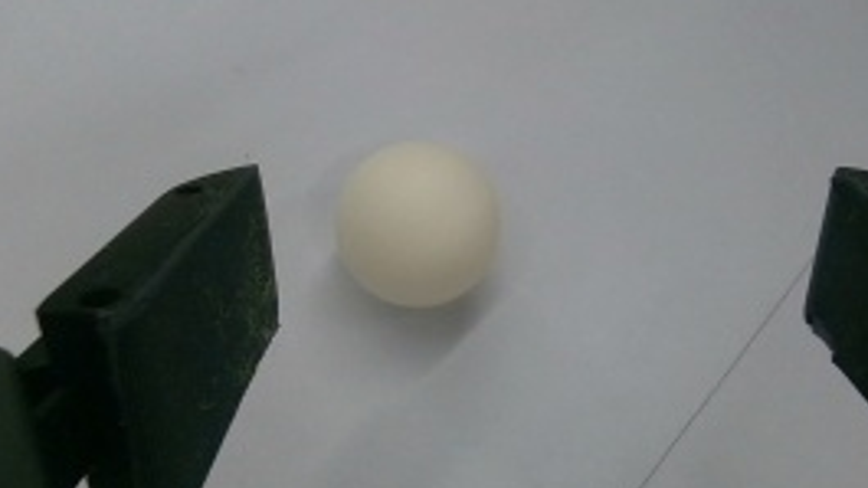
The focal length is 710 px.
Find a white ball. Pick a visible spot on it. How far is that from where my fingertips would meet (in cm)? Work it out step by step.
Where the fingertips would meet: pixel (528, 240), depth ≈ 10.8 cm
White ball: pixel (417, 201), depth ≈ 15.9 cm
Forward = object depth - fingertip depth = 15.9 - 10.8 = 5.1 cm
Right of the fingertips ≈ -2.3 cm
Down from the fingertips ≈ -1.1 cm
Distance = √(forward² + right² + down²) = √(5.1² + (-2.3)² + (-1.1)²) = 5.7 cm
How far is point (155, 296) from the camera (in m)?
0.073
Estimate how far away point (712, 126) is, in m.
0.241
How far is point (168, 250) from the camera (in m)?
0.079
